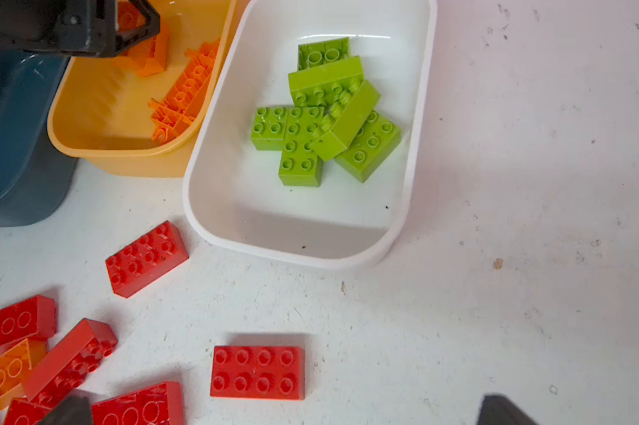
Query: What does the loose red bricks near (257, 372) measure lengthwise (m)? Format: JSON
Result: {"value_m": 0.066}
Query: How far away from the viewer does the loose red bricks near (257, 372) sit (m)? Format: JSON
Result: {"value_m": 0.285}
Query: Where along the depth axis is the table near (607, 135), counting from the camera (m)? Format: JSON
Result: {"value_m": 0.309}
